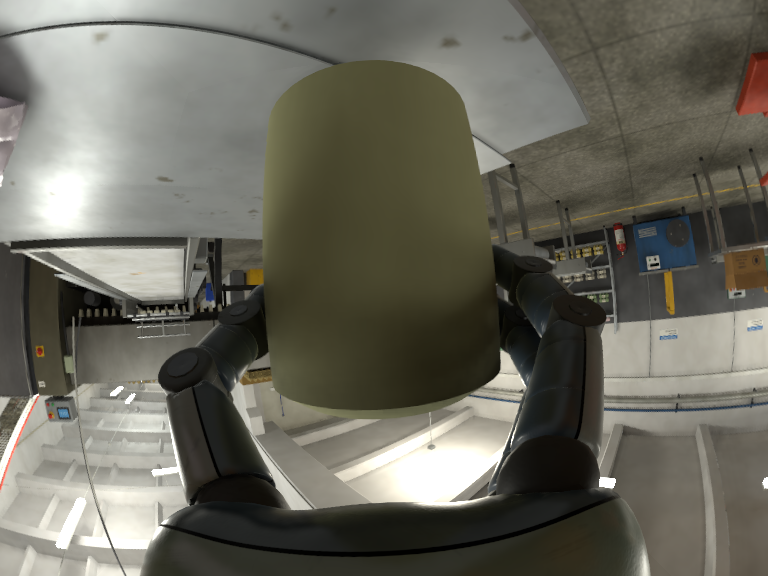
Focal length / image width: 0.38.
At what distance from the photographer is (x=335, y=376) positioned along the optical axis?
0.074 meters

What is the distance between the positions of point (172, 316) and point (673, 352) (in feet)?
18.266

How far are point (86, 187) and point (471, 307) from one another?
1.080ft

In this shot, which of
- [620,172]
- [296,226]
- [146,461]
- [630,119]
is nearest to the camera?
[296,226]

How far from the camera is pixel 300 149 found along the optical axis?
80 millimetres

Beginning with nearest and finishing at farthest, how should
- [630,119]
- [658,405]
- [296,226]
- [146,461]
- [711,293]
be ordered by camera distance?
[296,226] < [630,119] < [711,293] < [658,405] < [146,461]

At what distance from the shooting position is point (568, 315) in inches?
2.65

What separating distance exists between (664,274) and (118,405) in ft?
46.570

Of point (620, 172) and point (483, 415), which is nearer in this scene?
point (620, 172)

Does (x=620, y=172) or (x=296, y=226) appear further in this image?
(x=620, y=172)

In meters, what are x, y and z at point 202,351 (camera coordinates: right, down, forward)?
(-0.058, 0.020, 0.079)

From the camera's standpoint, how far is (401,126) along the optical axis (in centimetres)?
7.7

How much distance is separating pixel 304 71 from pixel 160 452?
7.842 meters

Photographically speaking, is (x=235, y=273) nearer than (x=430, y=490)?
No

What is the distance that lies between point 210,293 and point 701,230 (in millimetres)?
9282

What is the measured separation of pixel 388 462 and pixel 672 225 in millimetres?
5107

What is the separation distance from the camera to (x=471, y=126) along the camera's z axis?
187 millimetres

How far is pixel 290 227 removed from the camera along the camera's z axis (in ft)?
0.266

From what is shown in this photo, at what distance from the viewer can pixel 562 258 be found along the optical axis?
3836mm

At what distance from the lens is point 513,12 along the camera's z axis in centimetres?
8.0

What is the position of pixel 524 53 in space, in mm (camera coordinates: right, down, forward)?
(76, -127, 107)

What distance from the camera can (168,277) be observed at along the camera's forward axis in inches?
31.57

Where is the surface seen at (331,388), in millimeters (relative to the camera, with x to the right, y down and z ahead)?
(-14, 27, 74)
